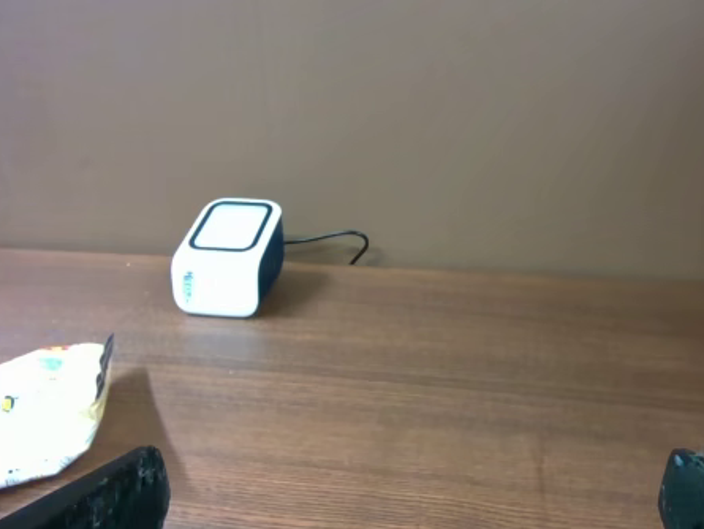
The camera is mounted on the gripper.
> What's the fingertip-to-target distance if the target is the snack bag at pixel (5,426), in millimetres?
333
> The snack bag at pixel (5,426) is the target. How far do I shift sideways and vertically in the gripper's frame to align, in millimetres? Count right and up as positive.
[-250, -137]
